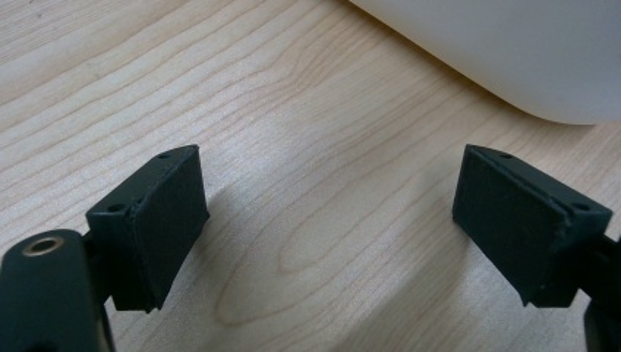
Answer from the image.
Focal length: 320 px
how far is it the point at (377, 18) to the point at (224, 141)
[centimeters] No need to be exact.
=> 9 cm or so.
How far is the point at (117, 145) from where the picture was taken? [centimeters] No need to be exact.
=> I'd estimate 12 cm.
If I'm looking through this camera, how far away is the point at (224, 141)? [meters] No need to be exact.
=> Estimated at 0.12 m.
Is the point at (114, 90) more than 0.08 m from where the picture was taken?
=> yes
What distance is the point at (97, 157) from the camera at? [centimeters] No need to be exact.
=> That's 11 cm.
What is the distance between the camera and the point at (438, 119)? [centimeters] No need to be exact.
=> 13 cm or so.
